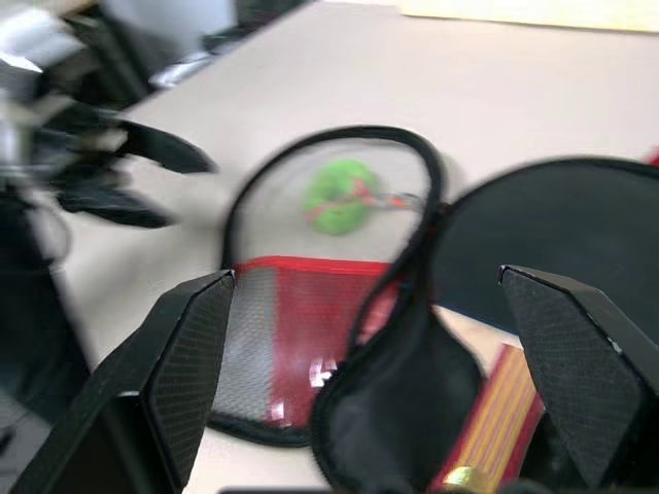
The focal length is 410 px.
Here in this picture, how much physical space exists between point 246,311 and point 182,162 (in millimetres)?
125

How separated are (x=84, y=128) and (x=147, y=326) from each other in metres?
0.257

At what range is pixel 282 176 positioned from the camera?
0.395m

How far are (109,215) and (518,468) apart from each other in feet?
0.924

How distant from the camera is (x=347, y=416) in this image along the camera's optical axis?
0.220 metres

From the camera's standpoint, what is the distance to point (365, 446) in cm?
21.0

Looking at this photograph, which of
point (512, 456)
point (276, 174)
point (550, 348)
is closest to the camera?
point (550, 348)

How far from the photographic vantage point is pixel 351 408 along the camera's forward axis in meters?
0.222

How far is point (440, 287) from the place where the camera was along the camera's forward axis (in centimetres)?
25.8

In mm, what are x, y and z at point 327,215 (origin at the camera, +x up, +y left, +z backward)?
(27, -3, -346)

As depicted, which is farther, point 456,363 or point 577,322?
point 456,363

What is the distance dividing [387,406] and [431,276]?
3.47 inches

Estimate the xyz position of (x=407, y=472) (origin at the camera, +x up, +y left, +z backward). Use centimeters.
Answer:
(-11.1, -4.1, -19.7)

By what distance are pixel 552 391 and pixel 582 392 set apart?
1.1cm

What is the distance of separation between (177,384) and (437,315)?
202mm

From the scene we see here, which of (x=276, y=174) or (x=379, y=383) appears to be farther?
(x=276, y=174)

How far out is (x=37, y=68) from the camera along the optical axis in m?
0.232

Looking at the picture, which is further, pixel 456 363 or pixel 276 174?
pixel 276 174

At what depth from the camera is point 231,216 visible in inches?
14.85

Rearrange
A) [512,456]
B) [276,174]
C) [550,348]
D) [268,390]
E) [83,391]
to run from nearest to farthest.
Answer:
1. [83,391]
2. [550,348]
3. [512,456]
4. [268,390]
5. [276,174]

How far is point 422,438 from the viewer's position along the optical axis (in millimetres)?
205

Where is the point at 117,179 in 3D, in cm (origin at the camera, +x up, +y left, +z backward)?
(5.1, 15.8, -30.8)

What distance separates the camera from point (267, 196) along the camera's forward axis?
38.5cm
